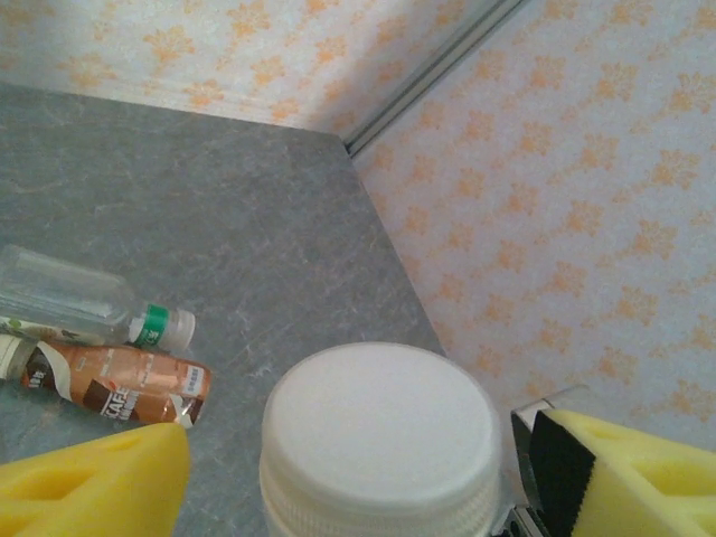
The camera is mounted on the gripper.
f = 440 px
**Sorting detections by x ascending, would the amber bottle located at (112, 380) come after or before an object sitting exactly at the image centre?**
before

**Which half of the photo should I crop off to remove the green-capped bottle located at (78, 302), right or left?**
left

